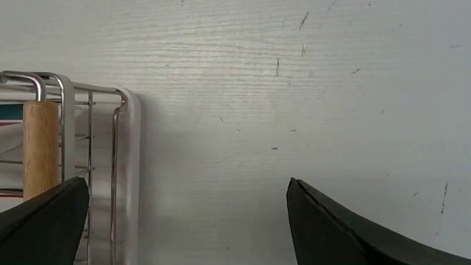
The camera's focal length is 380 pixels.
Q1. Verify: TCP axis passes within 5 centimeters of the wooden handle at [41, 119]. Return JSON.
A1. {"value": false}

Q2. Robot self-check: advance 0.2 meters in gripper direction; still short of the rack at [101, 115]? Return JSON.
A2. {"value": false}

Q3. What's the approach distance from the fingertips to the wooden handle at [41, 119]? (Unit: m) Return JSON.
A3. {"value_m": 0.031}

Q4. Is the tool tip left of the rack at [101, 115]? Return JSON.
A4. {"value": false}

